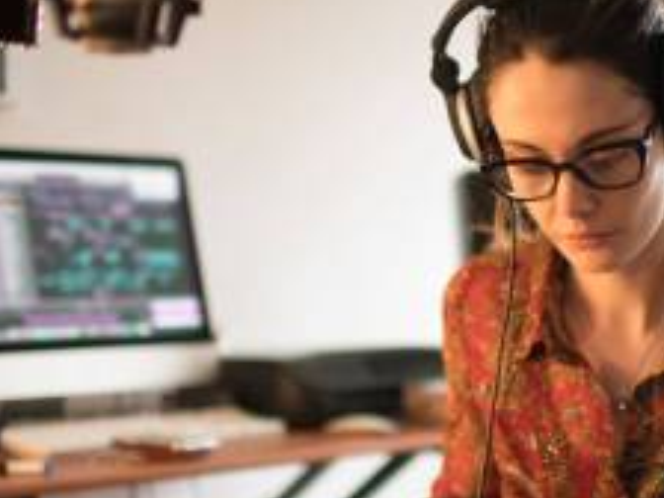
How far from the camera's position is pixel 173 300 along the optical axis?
325 centimetres

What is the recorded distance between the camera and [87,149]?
134 inches

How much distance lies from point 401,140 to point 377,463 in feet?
2.59

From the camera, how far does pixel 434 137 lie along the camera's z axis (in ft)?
13.7

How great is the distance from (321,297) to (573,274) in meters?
2.16

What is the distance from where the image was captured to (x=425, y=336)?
413cm

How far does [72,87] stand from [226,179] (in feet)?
1.45

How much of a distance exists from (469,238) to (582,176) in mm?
2758

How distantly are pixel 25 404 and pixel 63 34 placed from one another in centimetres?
227

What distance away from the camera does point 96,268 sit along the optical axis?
123 inches

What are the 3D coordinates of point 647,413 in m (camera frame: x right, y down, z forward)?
(0.31, 0.16, 1.60)

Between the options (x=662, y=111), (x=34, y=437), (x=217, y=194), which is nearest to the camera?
(x=662, y=111)

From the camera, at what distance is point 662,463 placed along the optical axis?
158cm

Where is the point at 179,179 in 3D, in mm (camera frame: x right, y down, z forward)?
(-298, -135, 3345)

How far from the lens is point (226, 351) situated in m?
3.63

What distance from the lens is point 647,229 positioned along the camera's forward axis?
1.54 metres

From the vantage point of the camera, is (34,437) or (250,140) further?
(250,140)

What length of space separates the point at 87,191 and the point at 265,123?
0.71 meters

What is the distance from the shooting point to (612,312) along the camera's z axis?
170cm

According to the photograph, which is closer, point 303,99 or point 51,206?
point 51,206

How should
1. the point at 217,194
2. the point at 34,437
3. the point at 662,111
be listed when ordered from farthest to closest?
the point at 217,194
the point at 34,437
the point at 662,111

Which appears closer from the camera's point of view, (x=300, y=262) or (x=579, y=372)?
(x=579, y=372)

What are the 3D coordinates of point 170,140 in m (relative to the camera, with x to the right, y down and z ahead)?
(-0.34, -0.23, 3.58)
